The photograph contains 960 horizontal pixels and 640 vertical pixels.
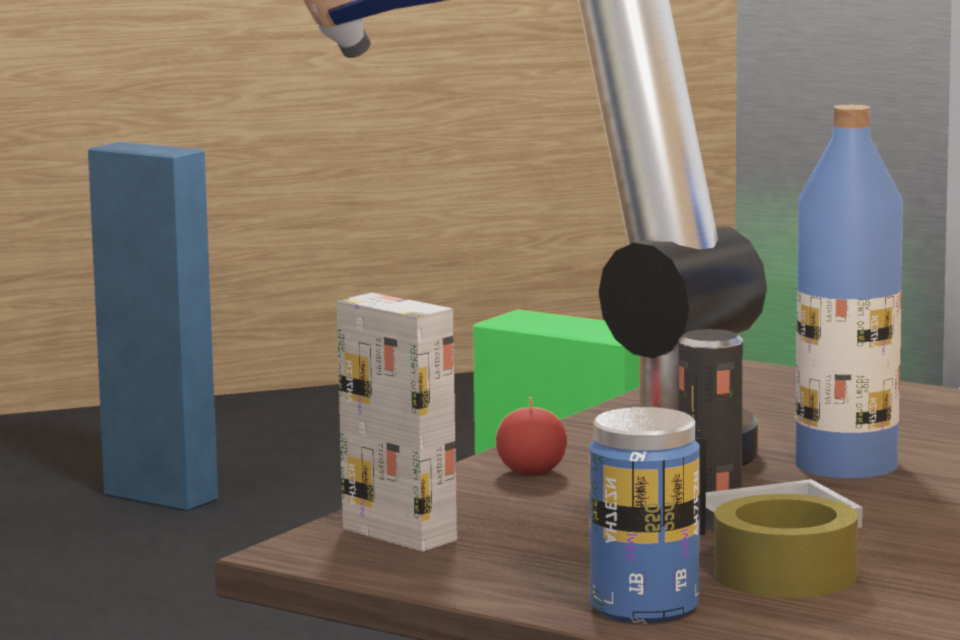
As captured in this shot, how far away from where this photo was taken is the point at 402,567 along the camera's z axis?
2.012 m

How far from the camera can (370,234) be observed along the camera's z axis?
573.4cm

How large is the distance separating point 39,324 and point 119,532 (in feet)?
3.123

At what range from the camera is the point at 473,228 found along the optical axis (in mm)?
5804

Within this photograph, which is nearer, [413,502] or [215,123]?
[413,502]

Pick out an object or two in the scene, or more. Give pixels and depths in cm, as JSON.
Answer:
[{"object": "jar", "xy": [644, 515], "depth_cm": 185.3}]

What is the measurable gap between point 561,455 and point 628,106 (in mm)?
303

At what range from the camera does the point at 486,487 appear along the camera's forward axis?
2.222 meters

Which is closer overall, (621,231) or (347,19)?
(347,19)

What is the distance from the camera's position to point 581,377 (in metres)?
4.412

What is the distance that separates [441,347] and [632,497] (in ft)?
0.815

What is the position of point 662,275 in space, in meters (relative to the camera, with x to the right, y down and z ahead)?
(0.154, -0.038, 2.222)

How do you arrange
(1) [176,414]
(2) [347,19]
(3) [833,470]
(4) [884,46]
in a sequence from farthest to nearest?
1. (1) [176,414]
2. (4) [884,46]
3. (2) [347,19]
4. (3) [833,470]

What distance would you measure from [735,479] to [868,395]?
14.0 cm

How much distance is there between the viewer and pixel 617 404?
98.06 inches

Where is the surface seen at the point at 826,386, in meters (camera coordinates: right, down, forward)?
(0.293, 0.056, 2.223)

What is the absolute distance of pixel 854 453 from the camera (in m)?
2.229

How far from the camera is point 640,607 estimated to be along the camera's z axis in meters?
1.868
